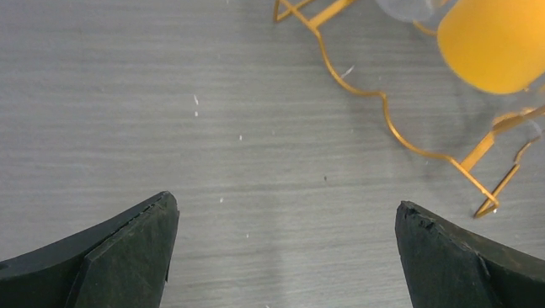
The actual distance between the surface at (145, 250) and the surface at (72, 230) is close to 28.5 centimetres.
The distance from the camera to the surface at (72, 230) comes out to 35.7 centimetres.
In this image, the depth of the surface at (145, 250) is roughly 11.8 centimetres.
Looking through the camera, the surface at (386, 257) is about 37.6 centimetres away.
